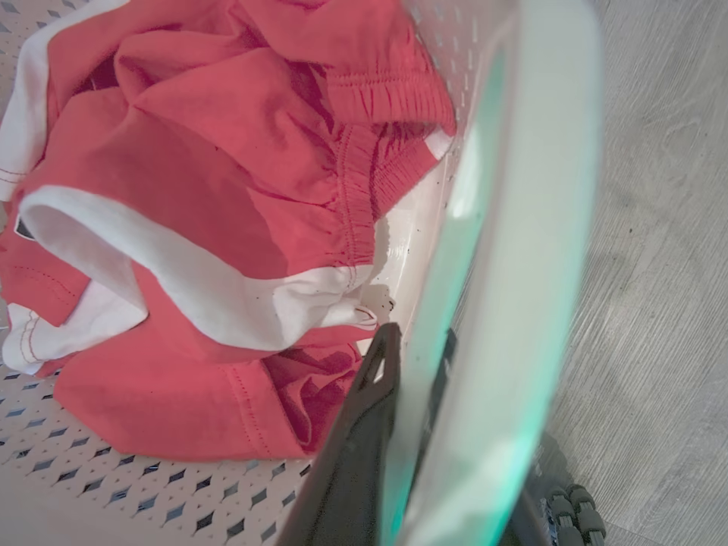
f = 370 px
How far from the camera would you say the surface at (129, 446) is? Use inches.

6.4 inches

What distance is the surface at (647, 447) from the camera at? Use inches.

13.6 inches

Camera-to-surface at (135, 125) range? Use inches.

5.6 inches

